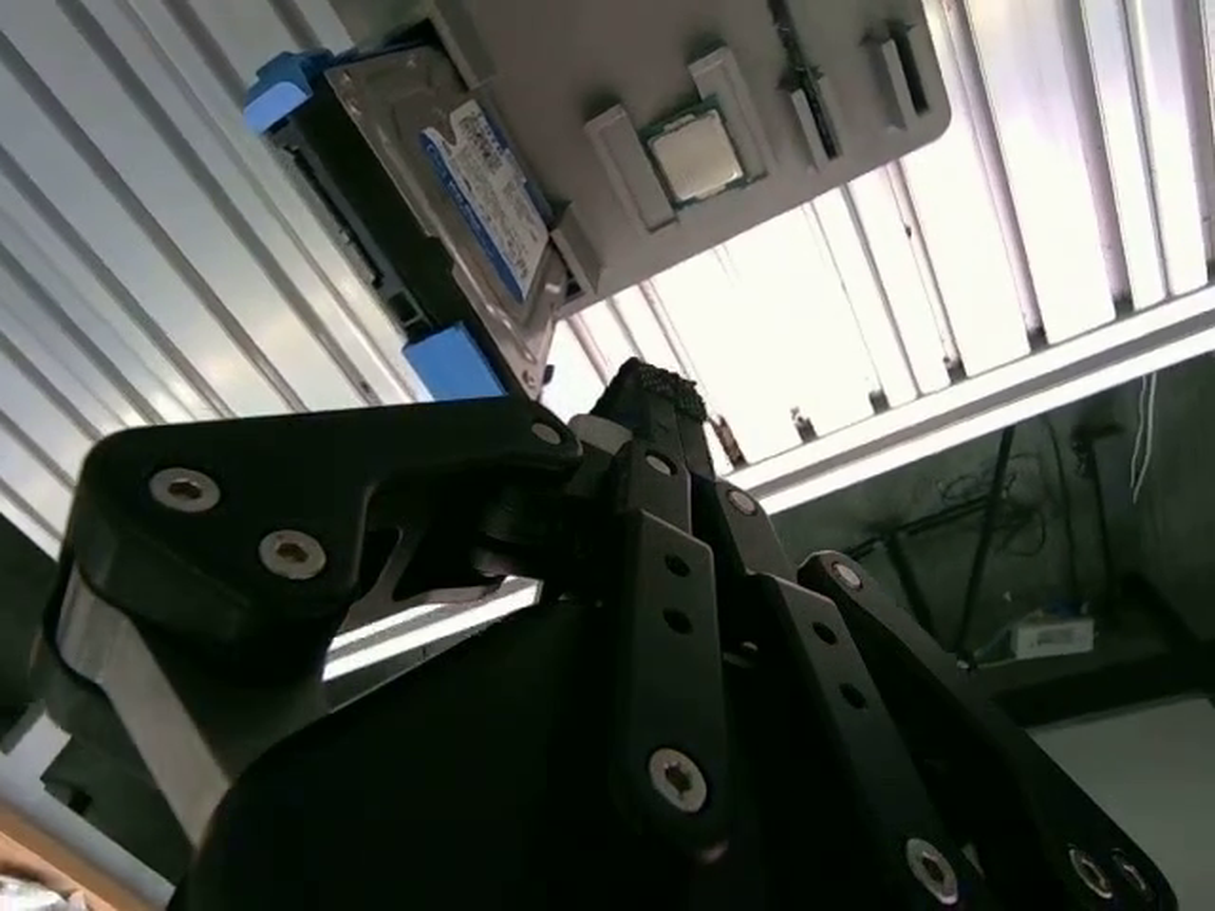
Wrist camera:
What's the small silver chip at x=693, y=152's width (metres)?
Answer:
To grasp the small silver chip at x=693, y=152, the gripper must open about 0.030 metres.
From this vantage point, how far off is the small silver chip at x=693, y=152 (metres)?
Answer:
Measured from the camera, the small silver chip at x=693, y=152 is 0.315 metres away.
